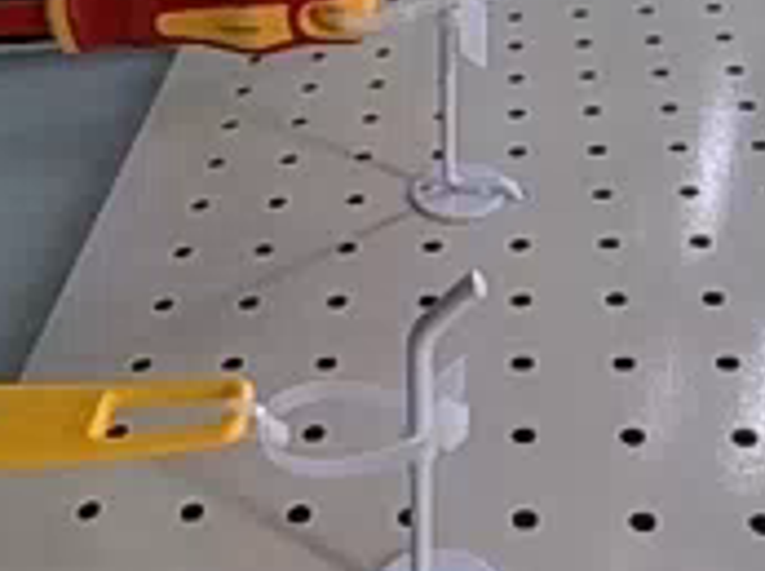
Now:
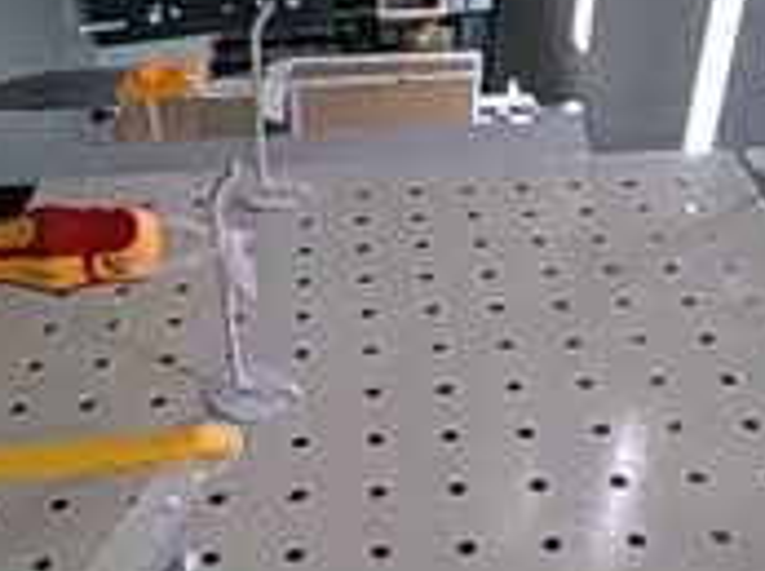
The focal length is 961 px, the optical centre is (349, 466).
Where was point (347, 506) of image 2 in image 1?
[580, 313]
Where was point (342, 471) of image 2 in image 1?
[573, 276]
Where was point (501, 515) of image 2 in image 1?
out of view
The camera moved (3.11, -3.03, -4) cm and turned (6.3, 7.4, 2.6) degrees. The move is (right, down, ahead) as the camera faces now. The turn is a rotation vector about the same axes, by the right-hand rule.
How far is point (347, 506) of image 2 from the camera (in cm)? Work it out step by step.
Match in image 1: (580, 313)
Lens distortion: small
Without the rotation = (580, 313) rotated by (-6.3, -7.4, -2.6) degrees = (445, 415)
Disparity in x = 445 - 347 = 98 px
Pixels from centre = 445 - 349 = 96 px
Depth = (focal length × move right - pixels from centre × move ahead) / disparity = (961 × 3.11 - 96 × (-4)) / 98 = (2988.71 - (-384)) / 98 = 3372.71 / 98 = 34.4 cm
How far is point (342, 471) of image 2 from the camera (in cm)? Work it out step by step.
Match in image 1: (573, 276)
Lens distortion: small
Without the rotation = (573, 276) rotated by (-6.3, -7.4, -2.6) degrees = (437, 380)
Disparity in x = 437 - 342 = 95 px
Pixels from centre = 437 - 349 = 88 px
Depth = (focal length × move right - pixels from centre × move ahead) / disparity = (961 × 3.11 - 88 × (-4)) / 95 = (2988.71 - (-352)) / 95 = 3340.71 / 95 = 35.2 cm
